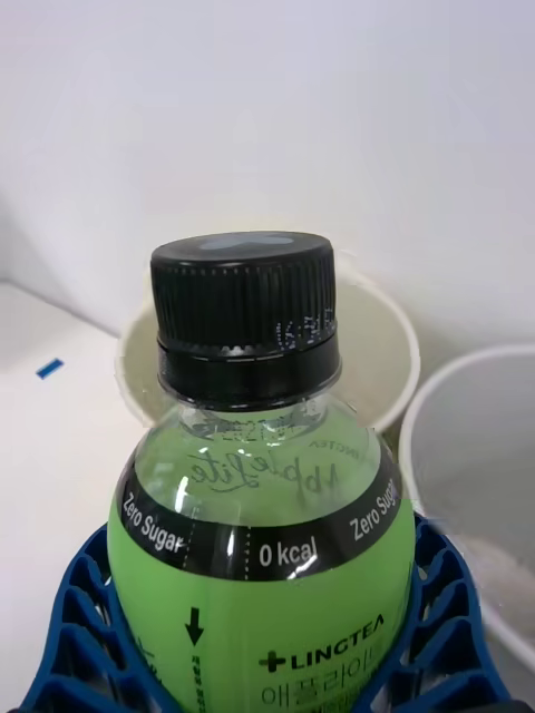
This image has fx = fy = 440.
Point [67, 261] and the light green bin @ [379, 334] differ in depth, and the closer of them is the light green bin @ [379, 334].
In this image, the depth of point [273, 93] is roughly 28.7 centimeters.
The nearer to the camera, of point [109, 47] and point [42, 467], is point [109, 47].
Of point [487, 119] and point [416, 254], the one with the larger depth is point [416, 254].
As far as I can tell, point [62, 461] is 51.9 centimeters from the camera.
